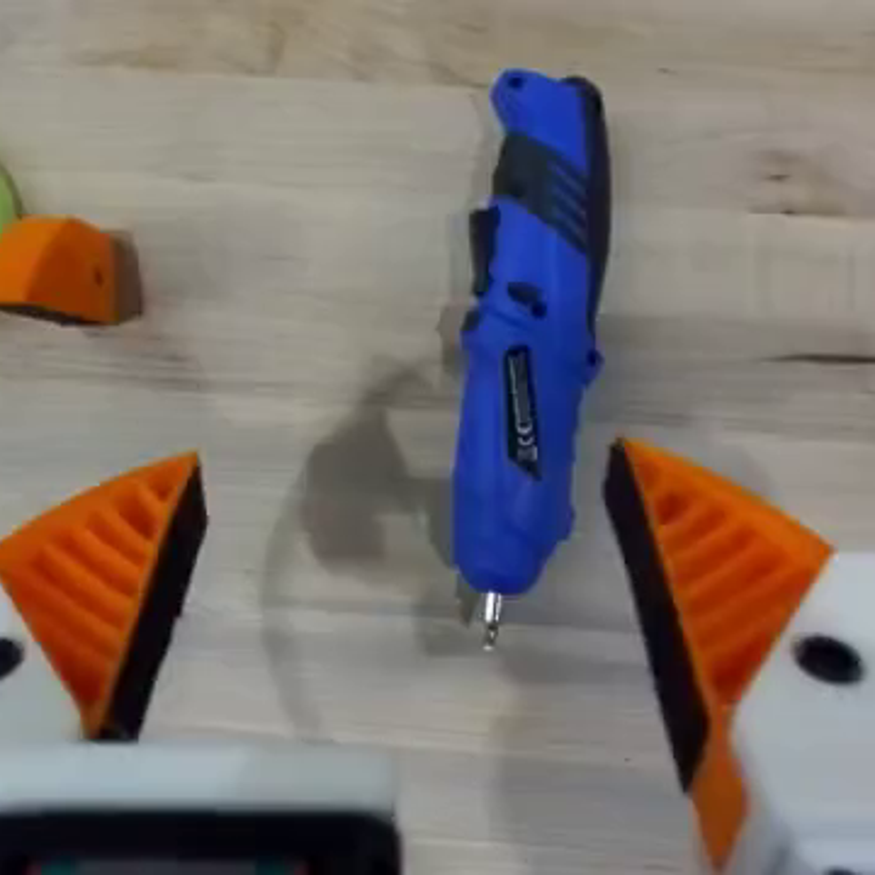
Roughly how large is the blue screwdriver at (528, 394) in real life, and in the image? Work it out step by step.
Physical size ≈ 20.0 cm
Edge pixels: (515, 596), (549, 79)
Size in pixels = √((549 − 515)² + (596 − 79)²) = 518 px
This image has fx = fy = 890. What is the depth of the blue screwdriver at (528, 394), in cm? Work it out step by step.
Distance from the camera = focal length × physical size ÷ size in pixels = 890 × 20.0 ÷ 518 = 34.4 cm
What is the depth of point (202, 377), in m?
0.387
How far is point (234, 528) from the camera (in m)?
0.387
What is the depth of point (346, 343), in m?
0.383
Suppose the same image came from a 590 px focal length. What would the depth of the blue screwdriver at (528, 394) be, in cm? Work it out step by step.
Distance from the camera = focal length × physical size ÷ size in pixels = 590 × 20.0 ÷ 518 = 22.8 cm
